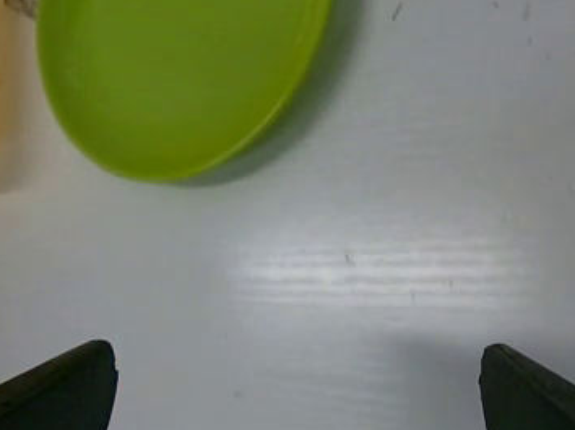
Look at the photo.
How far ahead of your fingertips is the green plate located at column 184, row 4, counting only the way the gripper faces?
about 7.3 in
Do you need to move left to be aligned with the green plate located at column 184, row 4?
yes
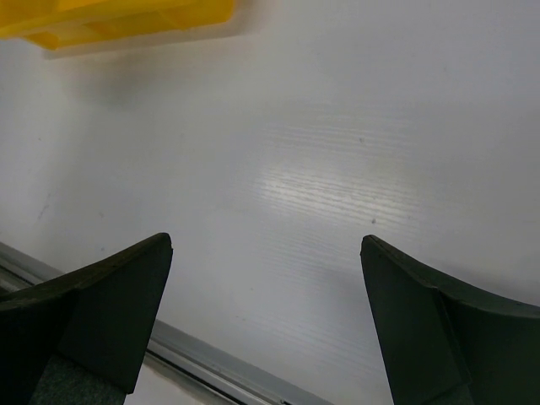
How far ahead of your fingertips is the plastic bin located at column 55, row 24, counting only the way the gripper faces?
about 12.1 in
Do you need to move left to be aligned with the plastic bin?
yes
